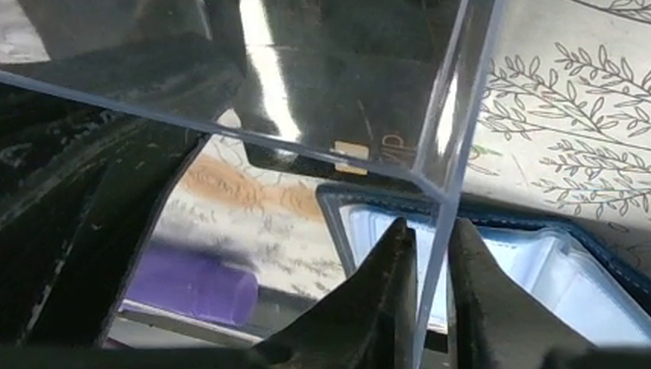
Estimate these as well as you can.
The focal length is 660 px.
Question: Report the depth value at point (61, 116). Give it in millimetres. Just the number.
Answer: 115

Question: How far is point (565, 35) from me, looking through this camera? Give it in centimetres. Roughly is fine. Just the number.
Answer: 14

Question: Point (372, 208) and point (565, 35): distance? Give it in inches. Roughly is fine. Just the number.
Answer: 4

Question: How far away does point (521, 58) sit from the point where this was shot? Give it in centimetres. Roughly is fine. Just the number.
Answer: 15

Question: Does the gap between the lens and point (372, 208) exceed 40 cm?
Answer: no

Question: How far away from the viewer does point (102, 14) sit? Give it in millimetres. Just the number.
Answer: 171

